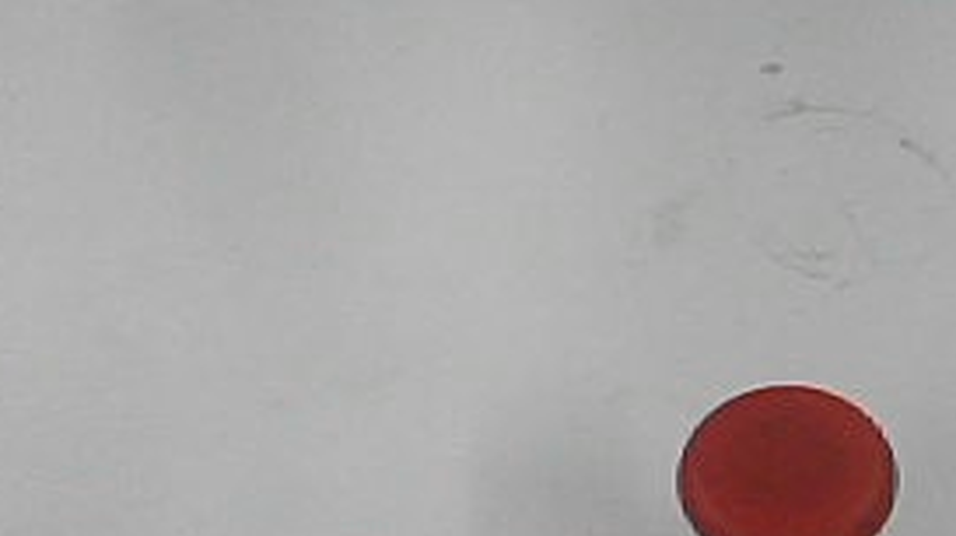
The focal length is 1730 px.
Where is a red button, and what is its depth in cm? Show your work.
Pixel: (789, 471)
Edges: (681, 478), (894, 478)
Span in the image = 894 − 681 = 213 px
Real span ≈ 3.7 cm
Distance from the camera = focal length × real span / span in the image = 1730 × 3.7 / 213 = 30.1 cm
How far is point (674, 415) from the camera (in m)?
0.40
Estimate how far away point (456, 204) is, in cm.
44.5
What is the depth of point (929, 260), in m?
0.43
